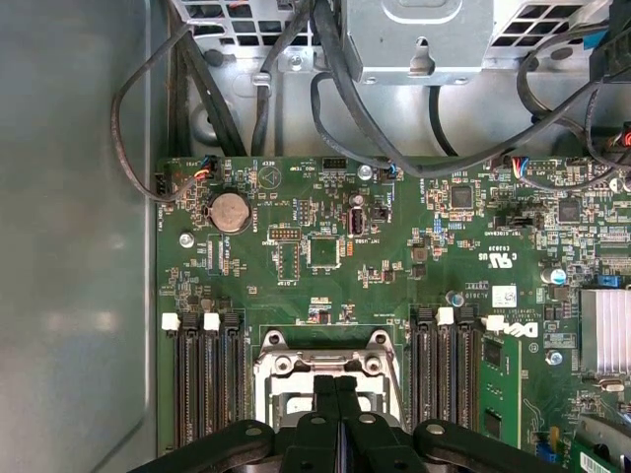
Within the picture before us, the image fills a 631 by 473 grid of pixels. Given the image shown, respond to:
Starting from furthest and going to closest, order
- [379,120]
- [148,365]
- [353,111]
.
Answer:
1. [379,120]
2. [148,365]
3. [353,111]

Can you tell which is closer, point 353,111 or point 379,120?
point 353,111

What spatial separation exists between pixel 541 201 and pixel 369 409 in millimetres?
143

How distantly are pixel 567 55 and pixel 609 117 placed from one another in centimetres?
4.3

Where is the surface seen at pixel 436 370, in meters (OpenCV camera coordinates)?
(0.064, 0.068, 0.204)

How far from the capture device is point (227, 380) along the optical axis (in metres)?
0.205

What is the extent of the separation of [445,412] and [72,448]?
0.555 feet

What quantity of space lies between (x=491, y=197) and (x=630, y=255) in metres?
0.081

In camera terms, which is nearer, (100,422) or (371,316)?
(100,422)

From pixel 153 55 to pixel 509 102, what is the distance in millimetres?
193

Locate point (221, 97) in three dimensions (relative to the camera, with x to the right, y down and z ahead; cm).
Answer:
(-5.1, -7.9, 21.5)

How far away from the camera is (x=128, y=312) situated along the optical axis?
18.3cm

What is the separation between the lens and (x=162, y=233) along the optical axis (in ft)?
0.680

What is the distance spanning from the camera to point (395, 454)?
9.0 cm

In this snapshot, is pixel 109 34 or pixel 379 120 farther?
pixel 379 120

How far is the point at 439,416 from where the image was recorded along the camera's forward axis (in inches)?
8.03

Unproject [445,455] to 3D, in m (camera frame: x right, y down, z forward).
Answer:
(0.034, 0.055, 0.100)

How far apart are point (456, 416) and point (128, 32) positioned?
0.251m

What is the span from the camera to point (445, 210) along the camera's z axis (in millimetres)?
208

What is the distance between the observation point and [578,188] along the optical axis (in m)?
0.196

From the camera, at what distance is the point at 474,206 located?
0.208m

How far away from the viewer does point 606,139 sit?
210 mm

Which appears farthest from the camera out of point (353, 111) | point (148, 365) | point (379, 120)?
point (379, 120)
